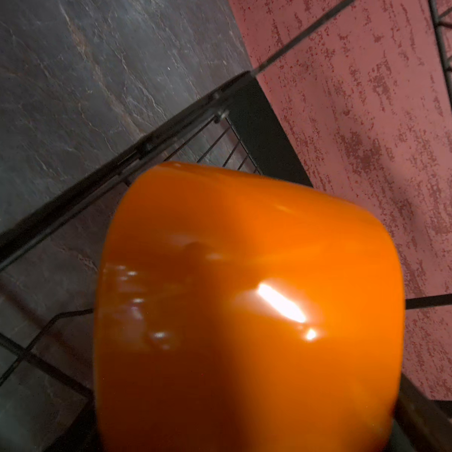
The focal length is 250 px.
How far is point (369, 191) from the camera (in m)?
0.421
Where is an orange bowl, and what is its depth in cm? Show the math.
Pixel: (305, 316)
Edges: (95, 307), (404, 306)
Size in pixels = √((404 − 95)² + (307 − 306)²) = 309 px
Real size ≈ 7.1 cm
Distance from the camera = focal length × real size / size in pixels = 250 × 7.1 / 309 = 5.7 cm
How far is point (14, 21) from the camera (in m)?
0.154
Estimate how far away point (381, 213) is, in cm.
42.1
